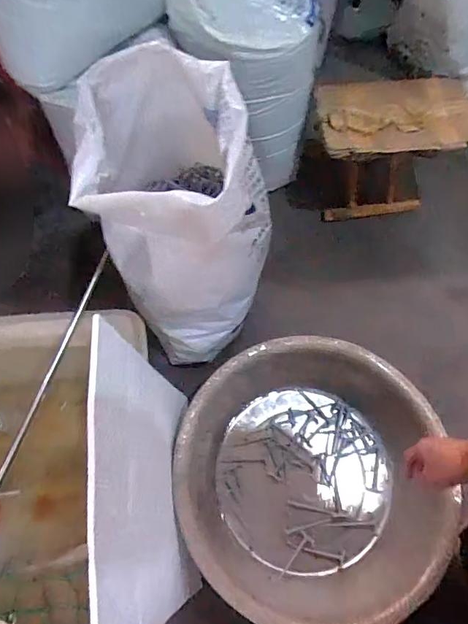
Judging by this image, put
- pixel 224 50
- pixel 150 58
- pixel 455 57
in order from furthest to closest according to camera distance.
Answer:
pixel 455 57 > pixel 224 50 > pixel 150 58

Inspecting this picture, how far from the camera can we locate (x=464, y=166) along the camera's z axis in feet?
4.680

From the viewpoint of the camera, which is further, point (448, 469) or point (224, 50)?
point (224, 50)

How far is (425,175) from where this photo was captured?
139.6cm

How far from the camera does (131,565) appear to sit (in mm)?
554

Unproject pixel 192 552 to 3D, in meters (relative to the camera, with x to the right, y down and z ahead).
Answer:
(-0.078, 0.449, 0.797)

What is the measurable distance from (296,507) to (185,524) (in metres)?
0.273

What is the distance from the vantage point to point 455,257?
5.582 ft

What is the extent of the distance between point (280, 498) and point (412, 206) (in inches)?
37.17

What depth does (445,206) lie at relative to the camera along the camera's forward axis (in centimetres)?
151.3

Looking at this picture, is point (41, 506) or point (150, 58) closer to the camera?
point (150, 58)

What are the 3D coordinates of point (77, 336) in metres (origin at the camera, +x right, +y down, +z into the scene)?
(-0.326, 0.052, 0.888)

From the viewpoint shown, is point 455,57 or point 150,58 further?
point 455,57

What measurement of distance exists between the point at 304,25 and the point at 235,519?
3.730 feet

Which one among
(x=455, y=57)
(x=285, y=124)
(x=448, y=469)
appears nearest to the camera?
(x=448, y=469)

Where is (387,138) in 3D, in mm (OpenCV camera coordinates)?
(382, -434, 1082)

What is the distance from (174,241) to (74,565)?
588mm

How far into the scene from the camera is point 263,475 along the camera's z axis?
990 mm

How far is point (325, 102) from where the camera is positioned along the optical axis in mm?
1120

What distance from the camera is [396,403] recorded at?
1013 millimetres

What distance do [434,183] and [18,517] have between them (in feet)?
4.926

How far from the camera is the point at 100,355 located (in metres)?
0.571

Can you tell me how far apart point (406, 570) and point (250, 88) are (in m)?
1.115
